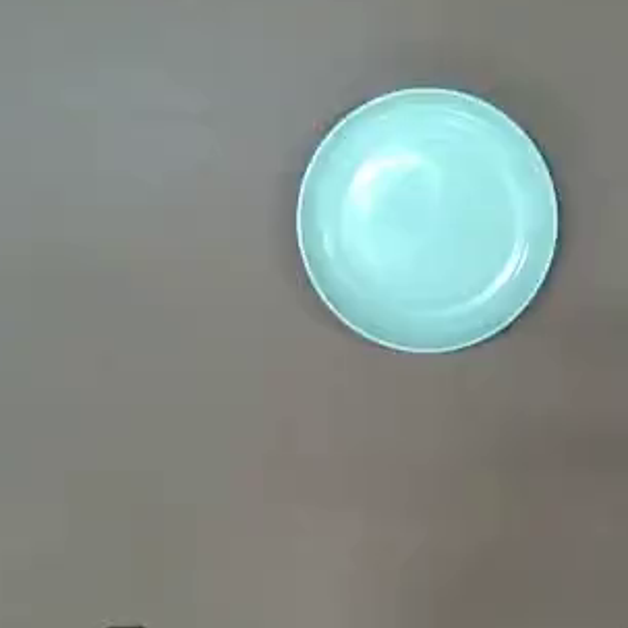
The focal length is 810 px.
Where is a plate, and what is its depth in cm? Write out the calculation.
Position in the image: (425, 216)
Edges: (426, 90), (426, 351)
Span in the image = 351 - 90 = 261 px
Real span ~ 19.9 cm
Distance = focal length * real span / span in the image = 810 * 19.9 / 261 = 61.8 cm
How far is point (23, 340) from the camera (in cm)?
66.2
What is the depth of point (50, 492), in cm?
69.0
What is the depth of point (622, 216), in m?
0.638
